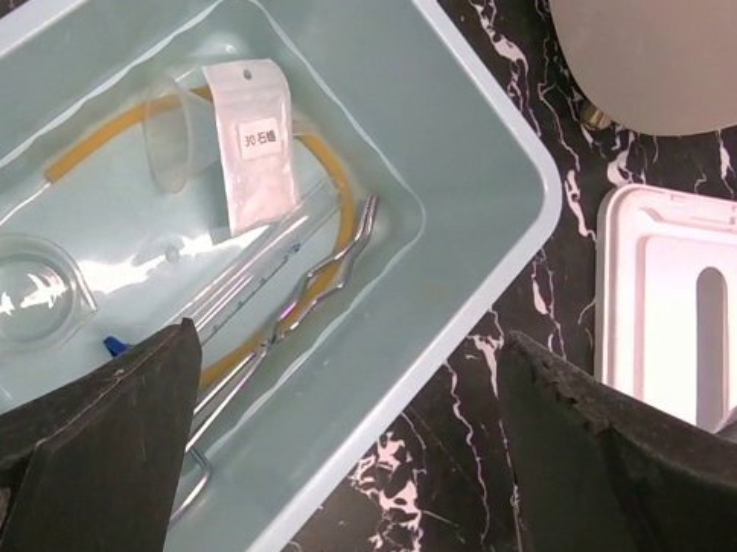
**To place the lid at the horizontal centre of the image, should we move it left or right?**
left

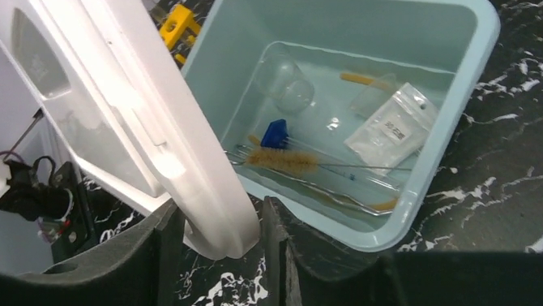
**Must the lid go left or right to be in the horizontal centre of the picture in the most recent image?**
right

